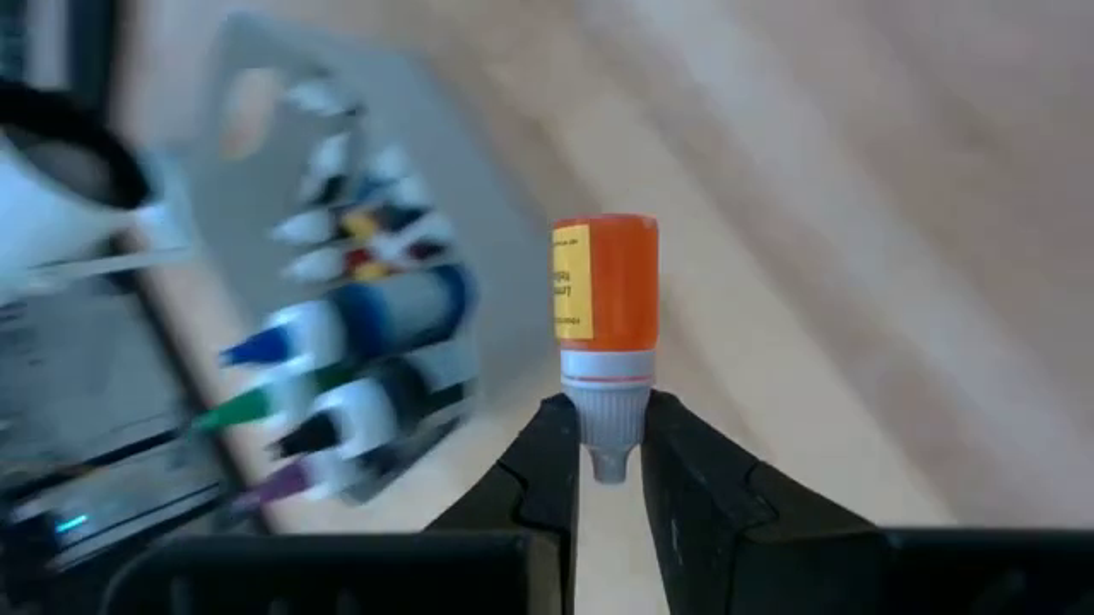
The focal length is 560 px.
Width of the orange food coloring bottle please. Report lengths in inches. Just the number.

0.6

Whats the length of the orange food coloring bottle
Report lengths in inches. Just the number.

1.8

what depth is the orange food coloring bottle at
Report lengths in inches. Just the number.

3.6

